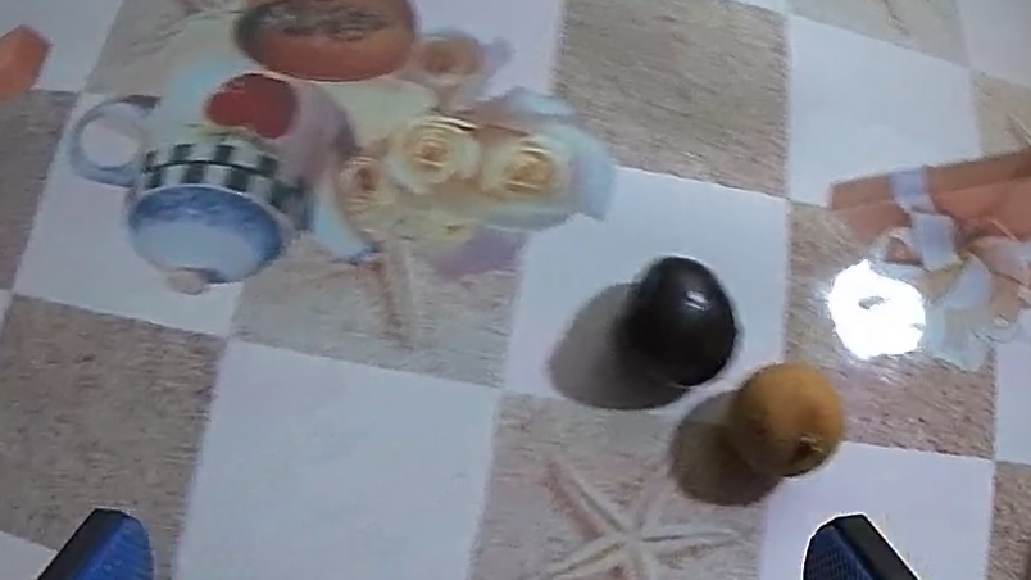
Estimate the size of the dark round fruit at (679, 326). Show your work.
True span ≈ 2.7 cm
Endpoints: (661, 382), (701, 264)
Span in the image = √((701 − 661)² + (382 − 264)²) = 125 px
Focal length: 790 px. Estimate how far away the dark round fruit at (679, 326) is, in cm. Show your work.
Distance = focal length × true span ÷ span in the image = 790 × 2.7 ÷ 125 = 17.1 cm
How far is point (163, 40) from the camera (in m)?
0.211
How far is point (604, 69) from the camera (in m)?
0.207
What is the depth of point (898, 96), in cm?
20.5
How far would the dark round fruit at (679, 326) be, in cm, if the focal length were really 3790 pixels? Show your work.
Distance = focal length × true span ÷ span in the image = 3790 × 2.7 ÷ 125 = 81.9 cm
